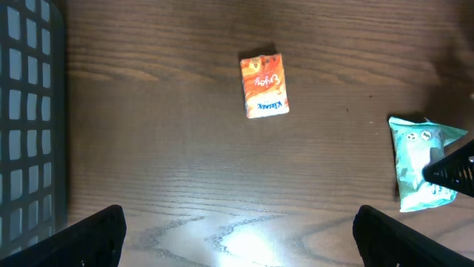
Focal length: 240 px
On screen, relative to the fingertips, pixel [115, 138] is higher.
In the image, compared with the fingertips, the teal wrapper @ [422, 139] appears higher.
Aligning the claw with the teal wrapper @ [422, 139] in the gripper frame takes 0.231 m to the right and 0.066 m down.
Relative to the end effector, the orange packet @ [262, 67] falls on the right.
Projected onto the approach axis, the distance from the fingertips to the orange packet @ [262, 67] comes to 0.229 m.
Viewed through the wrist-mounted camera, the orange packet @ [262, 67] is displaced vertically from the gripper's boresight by 0.015 m up.
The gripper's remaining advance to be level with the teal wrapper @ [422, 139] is 0.196 m.
